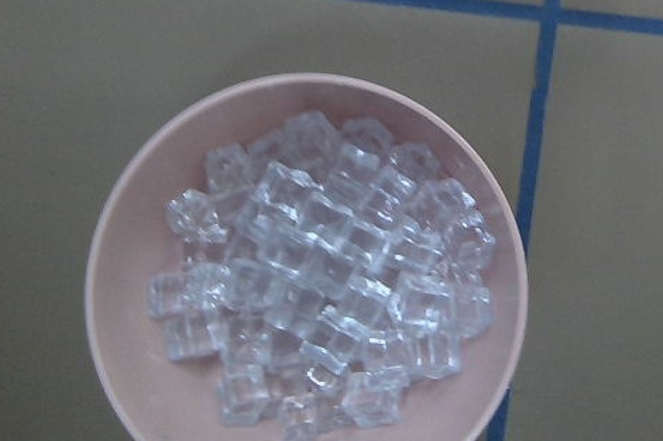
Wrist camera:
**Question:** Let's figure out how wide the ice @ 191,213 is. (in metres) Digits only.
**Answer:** 0.024

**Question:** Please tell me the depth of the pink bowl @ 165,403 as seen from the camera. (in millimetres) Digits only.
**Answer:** 319

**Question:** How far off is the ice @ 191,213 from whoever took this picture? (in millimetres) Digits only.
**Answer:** 345

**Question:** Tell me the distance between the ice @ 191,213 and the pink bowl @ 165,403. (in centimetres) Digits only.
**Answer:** 9.4

